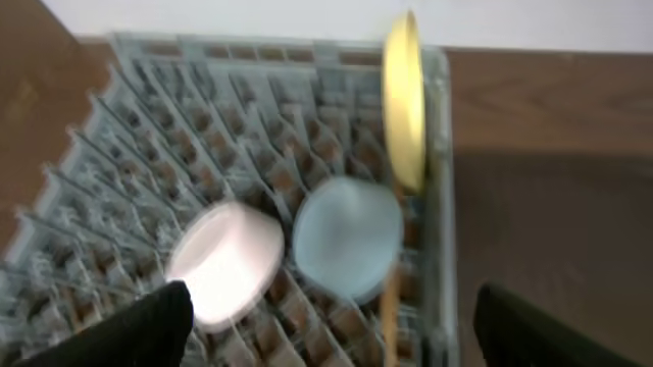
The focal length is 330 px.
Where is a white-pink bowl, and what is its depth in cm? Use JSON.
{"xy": [225, 259], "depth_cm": 27.9}
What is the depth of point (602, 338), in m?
0.327
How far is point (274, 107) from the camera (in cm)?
46.9
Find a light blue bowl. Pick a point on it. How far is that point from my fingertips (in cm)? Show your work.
Where the fingertips would meet: at (325, 301), depth ≈ 9.5 cm
Light blue bowl: at (349, 237), depth ≈ 30.5 cm
Ahead = object depth − fingertip depth = 30.5 − 9.5 = 21.0 cm
Right of the fingertips ≈ 1.9 cm
Down from the fingertips ≈ 1.5 cm
Straight-line distance = √(ahead² + right² + down²) = √(21.0² + 1.9² + 1.5²) = 21.1 cm
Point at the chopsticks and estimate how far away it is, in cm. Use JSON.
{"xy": [390, 307], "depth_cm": 34.4}
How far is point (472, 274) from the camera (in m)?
0.366
